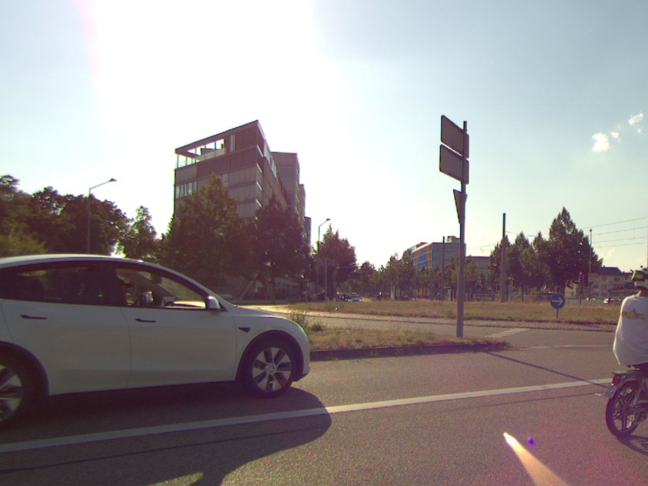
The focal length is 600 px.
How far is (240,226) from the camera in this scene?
66022mm

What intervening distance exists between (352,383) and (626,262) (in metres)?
4.05

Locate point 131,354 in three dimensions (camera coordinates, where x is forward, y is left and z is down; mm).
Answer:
(6603, 1973, 1126)

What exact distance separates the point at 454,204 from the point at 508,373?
564cm

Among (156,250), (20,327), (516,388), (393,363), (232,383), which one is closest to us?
(20,327)

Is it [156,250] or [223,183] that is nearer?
[156,250]

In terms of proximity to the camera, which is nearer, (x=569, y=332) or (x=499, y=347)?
(x=499, y=347)

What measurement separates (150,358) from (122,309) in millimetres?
575

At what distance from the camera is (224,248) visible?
6598cm

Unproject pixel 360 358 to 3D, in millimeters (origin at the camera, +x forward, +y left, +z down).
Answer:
(10615, -653, 1970)

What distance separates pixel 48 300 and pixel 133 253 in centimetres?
5542

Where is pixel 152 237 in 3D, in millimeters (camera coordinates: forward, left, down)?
(60502, 15983, -359)

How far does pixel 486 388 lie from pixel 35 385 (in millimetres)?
5222

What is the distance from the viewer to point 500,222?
56.8m

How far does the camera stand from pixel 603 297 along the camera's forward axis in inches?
220

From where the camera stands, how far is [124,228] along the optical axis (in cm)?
5979

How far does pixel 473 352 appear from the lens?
11622 millimetres

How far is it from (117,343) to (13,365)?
2.98ft

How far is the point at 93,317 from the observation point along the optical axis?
6426 millimetres

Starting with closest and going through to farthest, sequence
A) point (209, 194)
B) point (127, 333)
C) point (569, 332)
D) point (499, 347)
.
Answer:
point (127, 333), point (499, 347), point (569, 332), point (209, 194)

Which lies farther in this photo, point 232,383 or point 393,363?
point 393,363

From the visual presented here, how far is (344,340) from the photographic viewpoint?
1175 cm

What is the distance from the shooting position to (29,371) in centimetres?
607
